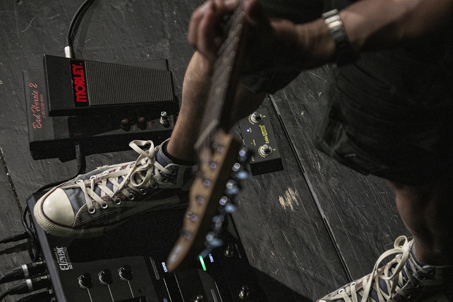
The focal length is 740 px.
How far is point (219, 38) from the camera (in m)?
0.861
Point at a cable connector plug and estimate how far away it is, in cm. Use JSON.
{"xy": [30, 285], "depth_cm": 114.1}
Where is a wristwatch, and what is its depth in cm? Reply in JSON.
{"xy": [339, 38], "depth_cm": 87.5}
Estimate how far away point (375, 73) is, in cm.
98.6
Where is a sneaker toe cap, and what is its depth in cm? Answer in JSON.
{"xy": [58, 208], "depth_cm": 116.3}
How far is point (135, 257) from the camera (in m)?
1.176
